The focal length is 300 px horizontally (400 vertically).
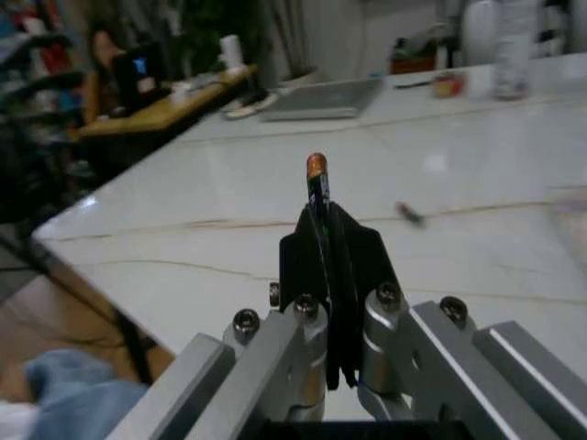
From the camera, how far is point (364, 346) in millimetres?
95

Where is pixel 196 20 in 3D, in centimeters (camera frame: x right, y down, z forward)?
(-80.0, -127.3, 246.7)

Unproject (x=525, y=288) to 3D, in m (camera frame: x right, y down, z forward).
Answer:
(0.208, 0.044, 0.260)

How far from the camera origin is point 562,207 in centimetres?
31.5

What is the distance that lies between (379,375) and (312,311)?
28mm

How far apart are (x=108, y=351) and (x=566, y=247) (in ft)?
5.509

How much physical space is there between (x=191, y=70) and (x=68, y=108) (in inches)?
40.88

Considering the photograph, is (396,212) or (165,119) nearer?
(396,212)

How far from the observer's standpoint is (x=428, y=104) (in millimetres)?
608

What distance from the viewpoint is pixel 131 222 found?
1.953 feet

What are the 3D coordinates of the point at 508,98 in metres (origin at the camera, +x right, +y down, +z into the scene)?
(0.382, -0.164, 0.516)

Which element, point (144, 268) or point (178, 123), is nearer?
point (144, 268)

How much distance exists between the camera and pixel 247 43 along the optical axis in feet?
9.070

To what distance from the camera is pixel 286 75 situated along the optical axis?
9.248 feet

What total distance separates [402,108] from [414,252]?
0.375 metres

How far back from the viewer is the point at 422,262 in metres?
0.314

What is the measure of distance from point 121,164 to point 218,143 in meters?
1.563

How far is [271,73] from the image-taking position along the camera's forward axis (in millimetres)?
3084

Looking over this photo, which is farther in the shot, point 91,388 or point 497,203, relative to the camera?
point 497,203

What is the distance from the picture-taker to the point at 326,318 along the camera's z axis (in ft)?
0.293

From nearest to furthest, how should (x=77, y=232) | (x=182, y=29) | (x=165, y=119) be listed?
(x=77, y=232) → (x=165, y=119) → (x=182, y=29)

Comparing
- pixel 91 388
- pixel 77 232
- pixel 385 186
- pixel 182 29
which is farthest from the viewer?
pixel 182 29

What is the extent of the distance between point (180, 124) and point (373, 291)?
4.965ft
